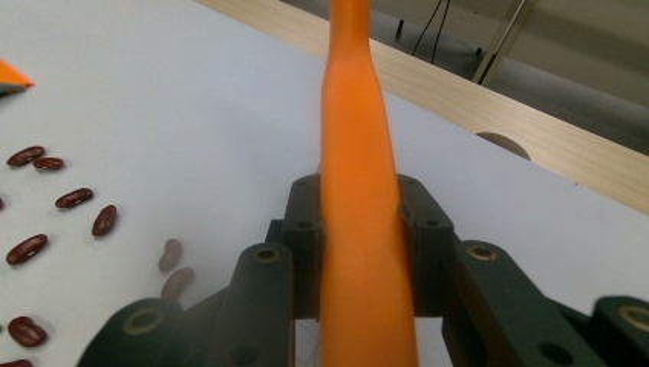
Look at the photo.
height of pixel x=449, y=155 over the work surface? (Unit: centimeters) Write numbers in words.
zero centimetres
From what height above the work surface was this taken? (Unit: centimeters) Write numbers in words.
fifteen centimetres
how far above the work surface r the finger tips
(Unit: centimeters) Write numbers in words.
six centimetres
